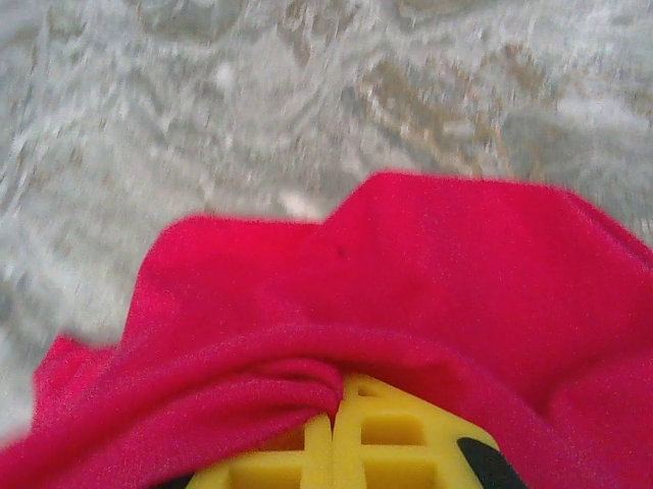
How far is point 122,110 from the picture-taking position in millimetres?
295

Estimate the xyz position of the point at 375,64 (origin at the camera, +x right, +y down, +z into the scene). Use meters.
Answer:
(0.028, -0.104, 0.228)

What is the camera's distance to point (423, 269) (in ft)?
0.535

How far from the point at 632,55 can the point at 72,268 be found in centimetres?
36.5

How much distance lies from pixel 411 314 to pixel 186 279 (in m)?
0.126

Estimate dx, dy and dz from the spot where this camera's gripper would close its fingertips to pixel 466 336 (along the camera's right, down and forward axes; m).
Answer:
(0.053, 0.001, 0.063)

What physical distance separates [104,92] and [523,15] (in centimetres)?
29.1

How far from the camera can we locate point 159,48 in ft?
0.949

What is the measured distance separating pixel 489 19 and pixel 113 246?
277 mm

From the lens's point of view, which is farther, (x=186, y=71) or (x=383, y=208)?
(x=186, y=71)

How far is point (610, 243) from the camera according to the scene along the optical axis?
0.160 metres

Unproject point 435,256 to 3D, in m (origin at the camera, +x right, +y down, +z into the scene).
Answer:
(0.045, 0.005, 0.167)

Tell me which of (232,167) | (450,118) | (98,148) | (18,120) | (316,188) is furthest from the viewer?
(18,120)

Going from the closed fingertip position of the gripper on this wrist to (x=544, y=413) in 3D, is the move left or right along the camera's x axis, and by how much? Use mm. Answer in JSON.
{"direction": "right", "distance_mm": 80}

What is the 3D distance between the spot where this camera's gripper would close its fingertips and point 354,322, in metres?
0.070

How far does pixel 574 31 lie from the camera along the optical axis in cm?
19.3

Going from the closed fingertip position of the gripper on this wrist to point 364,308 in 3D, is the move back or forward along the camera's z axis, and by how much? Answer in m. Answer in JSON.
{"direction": "forward", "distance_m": 0.072}

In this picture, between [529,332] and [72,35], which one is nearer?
[529,332]

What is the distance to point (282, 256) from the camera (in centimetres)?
21.9

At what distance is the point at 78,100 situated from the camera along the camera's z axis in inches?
12.36

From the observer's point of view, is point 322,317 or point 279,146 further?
point 279,146

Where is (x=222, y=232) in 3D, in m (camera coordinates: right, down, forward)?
(-0.062, -0.007, 0.236)

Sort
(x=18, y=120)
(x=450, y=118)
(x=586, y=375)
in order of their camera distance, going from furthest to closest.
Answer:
(x=18, y=120), (x=450, y=118), (x=586, y=375)

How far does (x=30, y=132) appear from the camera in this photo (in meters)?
0.330

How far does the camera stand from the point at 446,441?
63mm

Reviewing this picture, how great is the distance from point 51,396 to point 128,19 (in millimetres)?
279

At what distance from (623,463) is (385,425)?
0.369 feet
